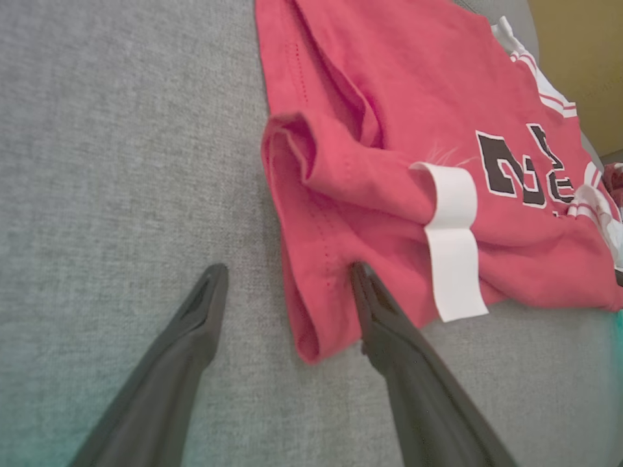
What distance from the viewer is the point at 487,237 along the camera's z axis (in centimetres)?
16.1

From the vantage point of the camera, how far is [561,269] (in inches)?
8.01

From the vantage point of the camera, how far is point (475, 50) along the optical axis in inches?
9.08

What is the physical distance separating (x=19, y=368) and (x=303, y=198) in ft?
0.287

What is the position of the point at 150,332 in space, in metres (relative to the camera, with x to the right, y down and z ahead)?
(-0.043, 0.027, 0.081)

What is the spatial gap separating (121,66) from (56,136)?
3.0 cm

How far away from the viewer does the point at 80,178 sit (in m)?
0.079

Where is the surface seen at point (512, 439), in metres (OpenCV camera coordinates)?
(0.112, 0.115, 0.174)

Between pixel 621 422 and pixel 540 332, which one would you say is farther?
pixel 621 422

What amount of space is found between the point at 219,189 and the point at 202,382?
0.059m

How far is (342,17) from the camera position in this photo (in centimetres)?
14.9

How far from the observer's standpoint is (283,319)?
0.105 m

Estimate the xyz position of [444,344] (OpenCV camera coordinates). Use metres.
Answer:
(0.062, 0.052, 0.150)

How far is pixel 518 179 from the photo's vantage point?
0.720 feet

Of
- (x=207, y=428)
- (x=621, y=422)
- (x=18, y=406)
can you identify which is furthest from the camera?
(x=621, y=422)

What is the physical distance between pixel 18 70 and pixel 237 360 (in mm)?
100

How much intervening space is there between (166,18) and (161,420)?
123 millimetres

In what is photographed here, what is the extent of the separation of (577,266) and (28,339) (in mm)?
288

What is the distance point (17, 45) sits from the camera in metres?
0.078

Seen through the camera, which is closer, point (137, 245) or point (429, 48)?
point (137, 245)

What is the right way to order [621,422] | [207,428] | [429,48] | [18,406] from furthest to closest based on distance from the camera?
1. [621,422]
2. [429,48]
3. [207,428]
4. [18,406]

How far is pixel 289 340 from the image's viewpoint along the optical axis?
10.5cm

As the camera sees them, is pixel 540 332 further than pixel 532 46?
No
